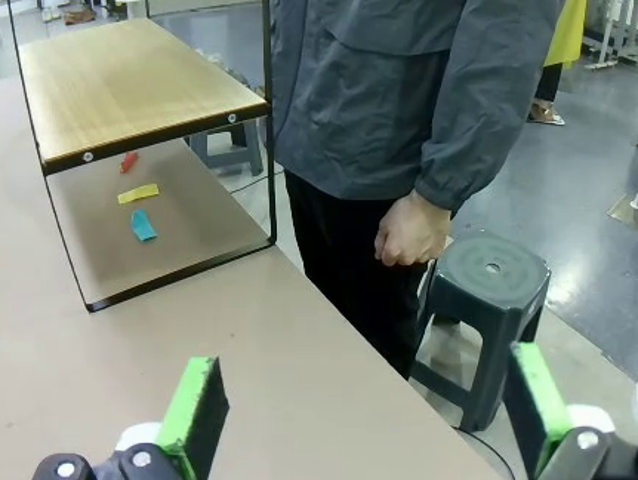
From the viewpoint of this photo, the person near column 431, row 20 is 0.5 m away.
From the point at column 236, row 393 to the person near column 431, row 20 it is 0.4 m.
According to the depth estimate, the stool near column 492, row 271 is 1.2 m from the camera.
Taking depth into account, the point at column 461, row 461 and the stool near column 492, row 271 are 0.9 m apart.
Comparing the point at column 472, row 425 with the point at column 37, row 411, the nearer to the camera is the point at column 37, row 411.
